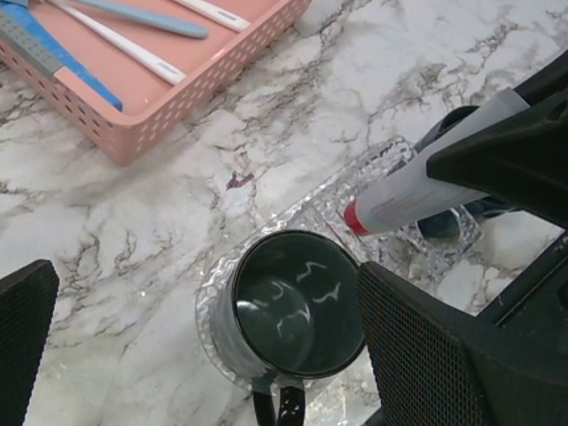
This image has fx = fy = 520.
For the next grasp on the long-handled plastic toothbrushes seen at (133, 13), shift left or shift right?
Left.

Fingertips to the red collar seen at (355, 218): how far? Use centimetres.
22.0 cm.

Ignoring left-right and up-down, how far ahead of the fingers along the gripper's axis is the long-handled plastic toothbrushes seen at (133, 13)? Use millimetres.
345 mm.

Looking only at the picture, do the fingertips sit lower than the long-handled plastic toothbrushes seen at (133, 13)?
Yes.

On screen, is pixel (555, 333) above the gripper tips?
No.

